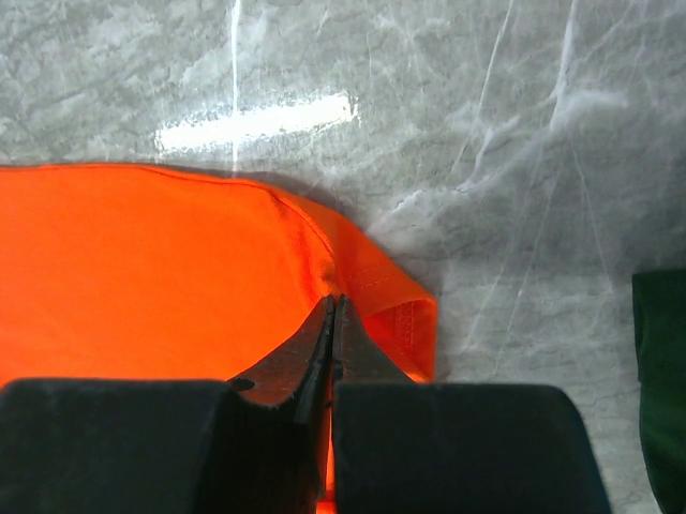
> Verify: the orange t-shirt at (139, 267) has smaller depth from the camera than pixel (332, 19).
No.
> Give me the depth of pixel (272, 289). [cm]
About 19.2 centimeters.
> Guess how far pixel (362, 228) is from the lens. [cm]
About 17.2 centimeters.
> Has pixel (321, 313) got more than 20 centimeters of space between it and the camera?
No.
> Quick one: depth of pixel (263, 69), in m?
About 0.158 meters.
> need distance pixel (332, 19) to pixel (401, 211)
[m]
About 0.073 meters.
